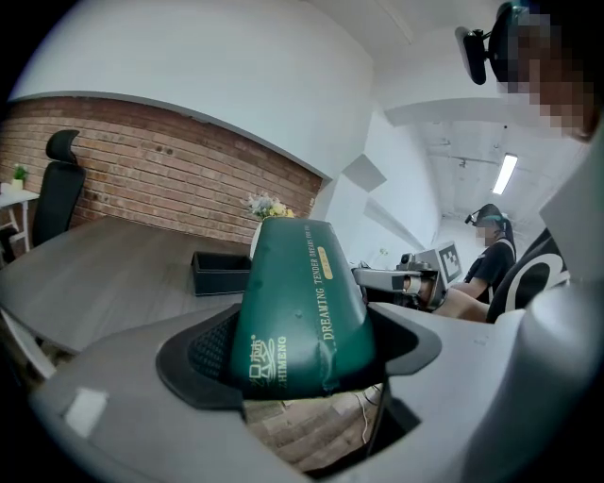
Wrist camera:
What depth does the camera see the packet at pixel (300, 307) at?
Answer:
0.076 m
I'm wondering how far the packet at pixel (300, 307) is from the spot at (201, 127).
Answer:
1.018 m
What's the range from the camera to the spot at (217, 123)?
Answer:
0.564 m
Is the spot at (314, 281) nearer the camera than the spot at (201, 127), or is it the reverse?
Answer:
the spot at (314, 281)
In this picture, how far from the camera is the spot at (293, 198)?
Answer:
1.038 m
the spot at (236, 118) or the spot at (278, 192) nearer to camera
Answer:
the spot at (236, 118)
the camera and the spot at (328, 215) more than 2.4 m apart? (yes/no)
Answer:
no
